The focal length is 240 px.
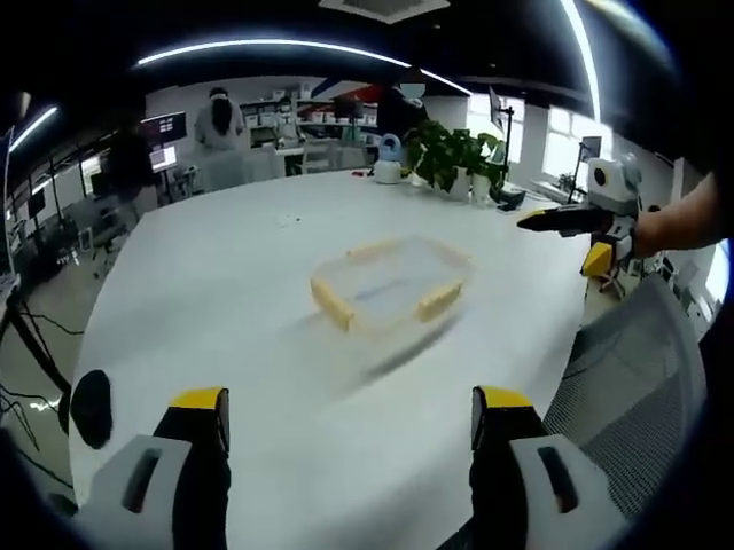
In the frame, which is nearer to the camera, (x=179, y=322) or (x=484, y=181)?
(x=179, y=322)

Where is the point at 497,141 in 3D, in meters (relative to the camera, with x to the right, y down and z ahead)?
(0.491, -0.496, 0.684)

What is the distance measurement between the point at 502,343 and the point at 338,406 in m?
0.209

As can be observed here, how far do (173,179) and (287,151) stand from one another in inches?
66.55

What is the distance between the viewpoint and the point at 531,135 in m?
3.503

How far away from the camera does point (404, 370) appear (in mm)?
230

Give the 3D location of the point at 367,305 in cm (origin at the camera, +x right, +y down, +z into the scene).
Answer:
(0.7, 3.6, 31.3)

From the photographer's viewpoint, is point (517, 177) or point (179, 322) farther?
point (517, 177)

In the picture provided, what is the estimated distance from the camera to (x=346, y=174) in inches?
44.63

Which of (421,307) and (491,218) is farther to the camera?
(491,218)

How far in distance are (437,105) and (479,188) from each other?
5.909 metres

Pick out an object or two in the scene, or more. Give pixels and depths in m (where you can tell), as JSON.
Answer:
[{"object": "white-and-blue jug", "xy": [389, 158], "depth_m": 0.931}, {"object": "clear plastic food container", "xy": [388, 287]}, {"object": "round white table", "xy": [218, 298], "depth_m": 0.307}]

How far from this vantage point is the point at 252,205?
68.1 centimetres

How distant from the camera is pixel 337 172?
3.835 feet

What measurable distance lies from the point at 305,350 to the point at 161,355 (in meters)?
0.187

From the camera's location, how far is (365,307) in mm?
309

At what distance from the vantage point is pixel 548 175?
3549 millimetres

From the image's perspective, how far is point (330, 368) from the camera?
0.750ft
